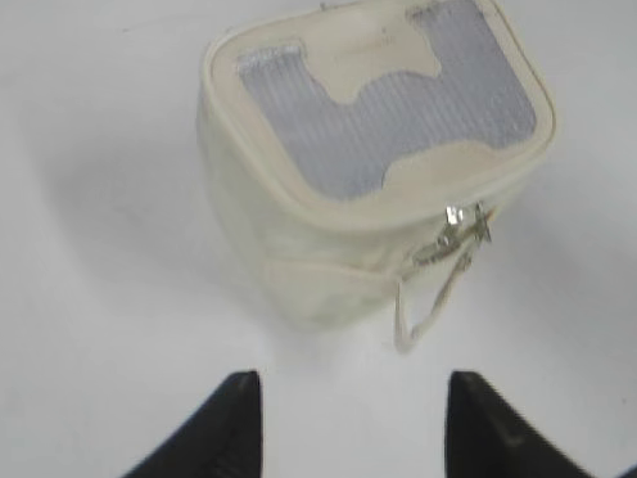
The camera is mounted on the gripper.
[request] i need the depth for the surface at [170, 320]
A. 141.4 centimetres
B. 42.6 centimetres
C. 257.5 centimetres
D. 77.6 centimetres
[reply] B
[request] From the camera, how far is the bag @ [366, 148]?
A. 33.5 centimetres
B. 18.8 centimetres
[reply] A
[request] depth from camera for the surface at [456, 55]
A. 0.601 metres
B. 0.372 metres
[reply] B
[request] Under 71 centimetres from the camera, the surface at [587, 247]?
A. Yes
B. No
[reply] A
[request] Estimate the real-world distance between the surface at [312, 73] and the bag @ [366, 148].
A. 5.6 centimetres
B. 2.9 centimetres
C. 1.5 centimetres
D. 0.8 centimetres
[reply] A
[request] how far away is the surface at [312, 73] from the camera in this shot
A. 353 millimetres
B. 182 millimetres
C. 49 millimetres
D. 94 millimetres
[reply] A
